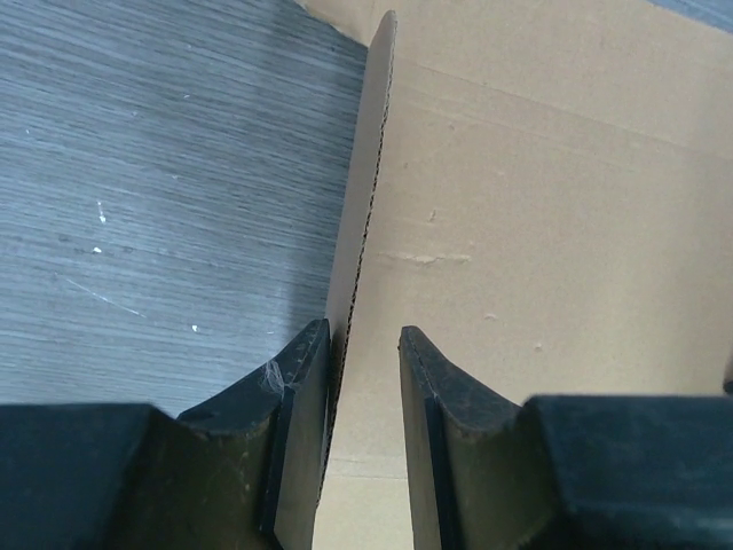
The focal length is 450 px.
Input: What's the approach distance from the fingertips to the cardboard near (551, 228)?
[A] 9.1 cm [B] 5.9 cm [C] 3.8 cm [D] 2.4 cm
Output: A
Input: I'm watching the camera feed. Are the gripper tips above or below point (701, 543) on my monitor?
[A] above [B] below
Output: A
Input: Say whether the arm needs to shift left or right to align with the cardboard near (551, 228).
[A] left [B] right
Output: B
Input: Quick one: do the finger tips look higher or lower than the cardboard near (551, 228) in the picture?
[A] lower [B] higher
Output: A
